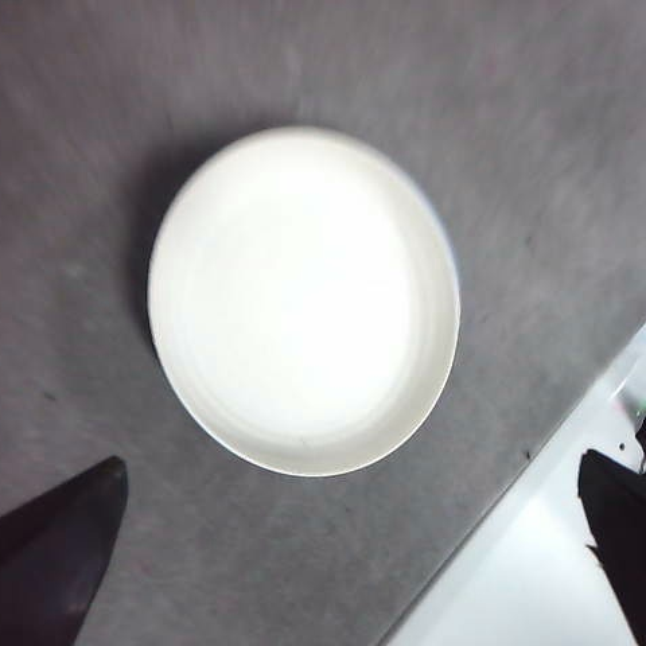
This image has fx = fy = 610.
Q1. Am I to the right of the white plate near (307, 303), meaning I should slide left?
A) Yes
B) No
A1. A) Yes

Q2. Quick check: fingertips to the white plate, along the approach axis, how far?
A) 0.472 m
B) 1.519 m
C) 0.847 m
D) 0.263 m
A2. D) 0.263 m

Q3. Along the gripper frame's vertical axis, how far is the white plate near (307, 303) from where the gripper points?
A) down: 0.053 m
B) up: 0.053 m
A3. A) down: 0.053 m

